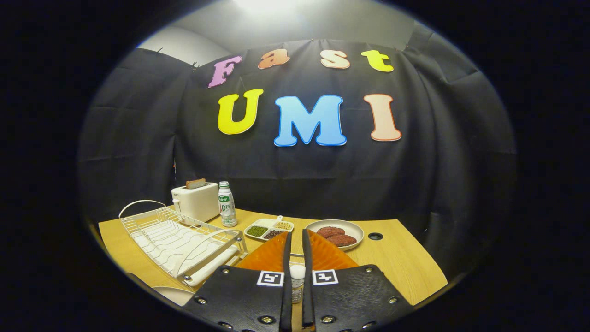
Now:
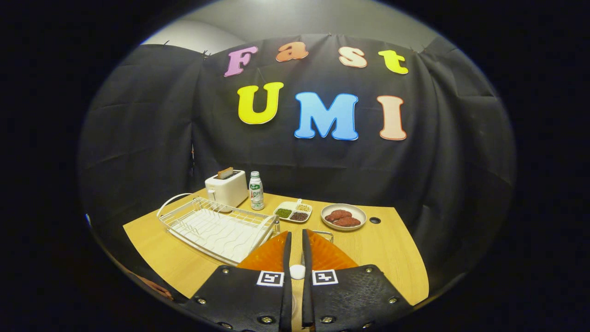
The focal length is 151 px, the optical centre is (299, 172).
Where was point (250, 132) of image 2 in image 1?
[230, 143]
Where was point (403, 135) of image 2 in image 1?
[397, 135]
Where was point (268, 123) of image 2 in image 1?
[247, 132]
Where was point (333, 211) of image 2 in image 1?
[320, 228]
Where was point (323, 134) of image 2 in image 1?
[306, 141]
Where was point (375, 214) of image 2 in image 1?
[375, 229]
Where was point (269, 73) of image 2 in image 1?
[251, 80]
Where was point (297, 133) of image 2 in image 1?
[277, 141]
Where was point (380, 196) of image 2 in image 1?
[379, 208]
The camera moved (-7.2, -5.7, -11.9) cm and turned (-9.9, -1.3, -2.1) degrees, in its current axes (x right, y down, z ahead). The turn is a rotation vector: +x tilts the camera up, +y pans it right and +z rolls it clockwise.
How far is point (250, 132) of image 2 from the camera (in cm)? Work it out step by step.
Same point in image 1: (230, 143)
Lens distortion: too large to triangulate
Depth by eye ≈ 84.7 cm
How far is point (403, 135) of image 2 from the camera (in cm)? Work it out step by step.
Same point in image 1: (397, 135)
Lens distortion: too large to triangulate
Depth by eye ≈ 68.1 cm
